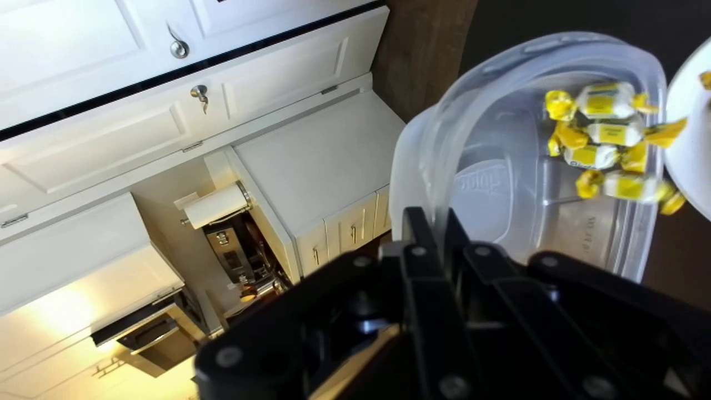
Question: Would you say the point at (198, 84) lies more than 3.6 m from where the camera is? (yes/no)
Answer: No

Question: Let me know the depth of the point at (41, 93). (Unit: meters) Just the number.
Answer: 1.3

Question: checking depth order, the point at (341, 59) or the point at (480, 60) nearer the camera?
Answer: point at (480, 60)

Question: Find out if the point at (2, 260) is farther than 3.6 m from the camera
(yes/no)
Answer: No

